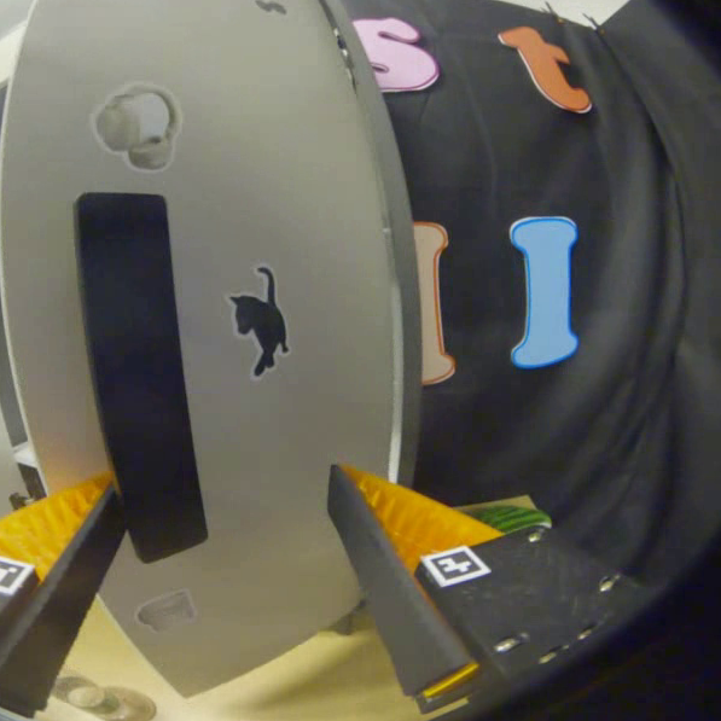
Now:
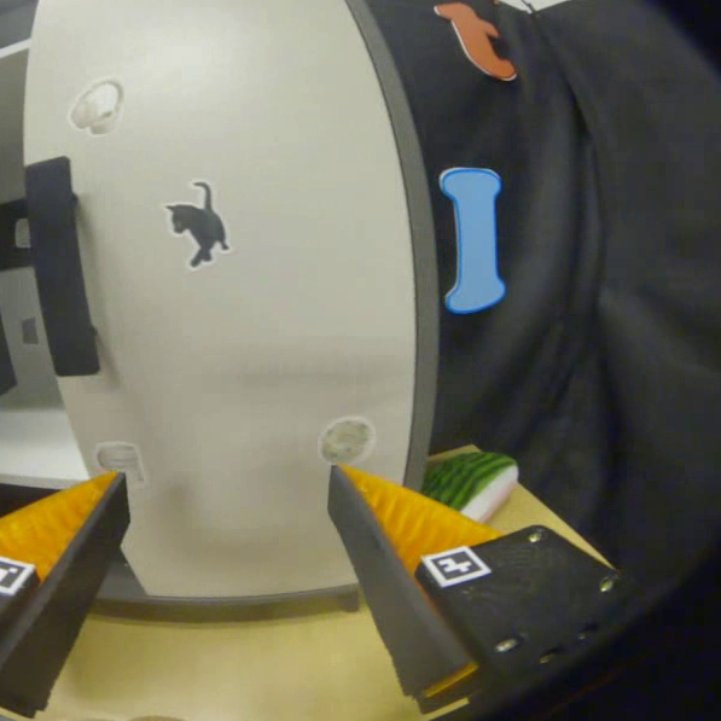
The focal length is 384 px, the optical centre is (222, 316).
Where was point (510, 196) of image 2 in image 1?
[587, 245]
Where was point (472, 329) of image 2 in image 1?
[538, 384]
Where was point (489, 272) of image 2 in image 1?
[560, 326]
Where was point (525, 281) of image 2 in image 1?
[599, 335]
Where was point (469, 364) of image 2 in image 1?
[532, 420]
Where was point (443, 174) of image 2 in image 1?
[514, 225]
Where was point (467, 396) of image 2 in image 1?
[529, 452]
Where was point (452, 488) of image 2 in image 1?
hidden
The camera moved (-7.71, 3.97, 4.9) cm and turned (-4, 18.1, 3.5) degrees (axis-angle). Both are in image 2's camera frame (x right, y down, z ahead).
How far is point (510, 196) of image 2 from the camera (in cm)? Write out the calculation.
In image 1: (587, 245)
Lens distortion: too large to triangulate
Depth by eye ≈ 51.9 cm
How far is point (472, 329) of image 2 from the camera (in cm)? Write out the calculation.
In image 1: (538, 384)
Lens distortion: too large to triangulate
Depth by eye ≈ 57.8 cm
